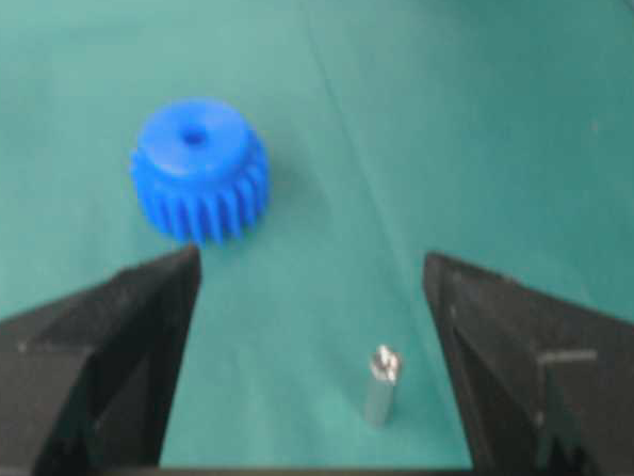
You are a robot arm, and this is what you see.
sensor-to-pixel [338, 113] distance: 39.3 centimetres.
pixel [201, 403] camera distance: 28.6 centimetres.
closest to lens, pixel [241, 158] or pixel [315, 174]: Pixel [241, 158].
pixel [358, 376] depth (from camera): 29.4 centimetres.
